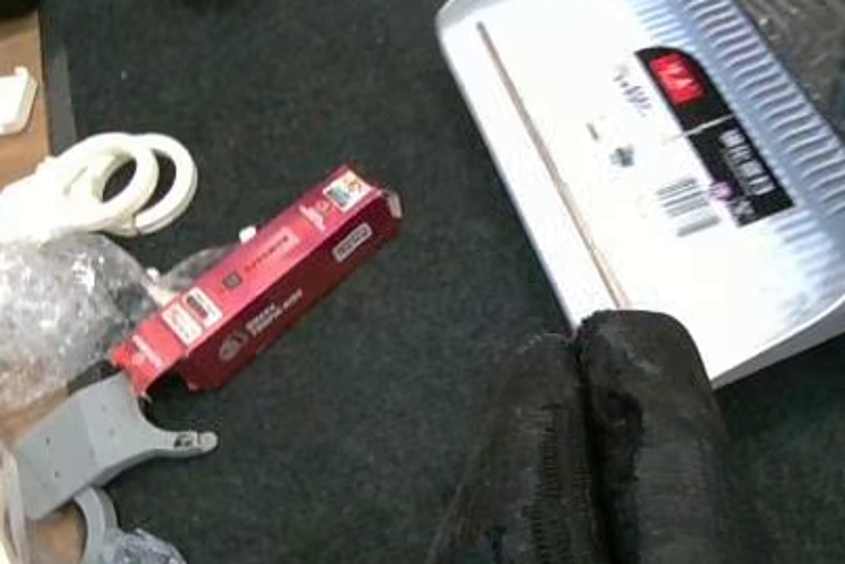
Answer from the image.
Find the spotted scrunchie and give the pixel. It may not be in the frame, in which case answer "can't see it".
can't see it
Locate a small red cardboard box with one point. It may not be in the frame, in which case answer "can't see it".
(256, 284)
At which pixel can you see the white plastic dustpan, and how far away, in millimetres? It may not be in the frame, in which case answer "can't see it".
(695, 164), 388 millimeters
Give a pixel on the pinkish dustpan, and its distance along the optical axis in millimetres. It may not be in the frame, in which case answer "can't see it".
can't see it
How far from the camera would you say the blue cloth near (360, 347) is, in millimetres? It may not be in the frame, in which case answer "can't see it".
can't see it
